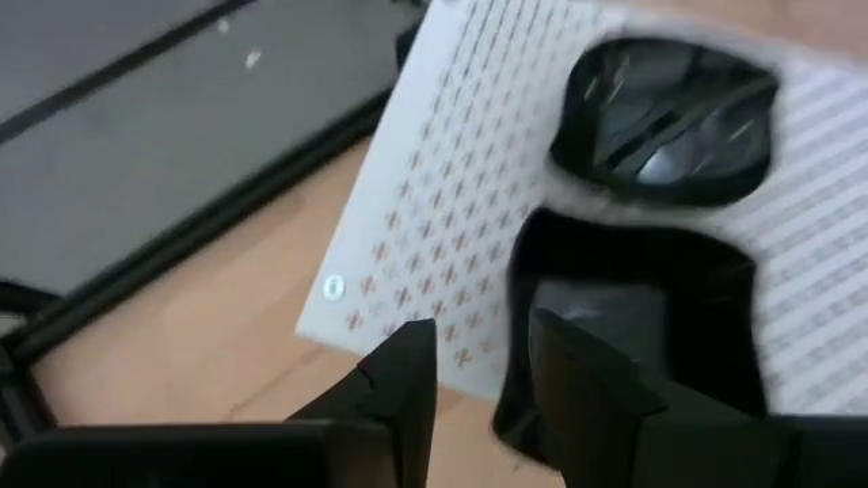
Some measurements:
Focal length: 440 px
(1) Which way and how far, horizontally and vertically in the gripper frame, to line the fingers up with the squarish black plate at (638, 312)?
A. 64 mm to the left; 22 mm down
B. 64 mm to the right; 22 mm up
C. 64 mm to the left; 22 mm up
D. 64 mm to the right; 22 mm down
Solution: D
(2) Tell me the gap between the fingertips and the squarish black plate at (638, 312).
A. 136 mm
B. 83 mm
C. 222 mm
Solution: B
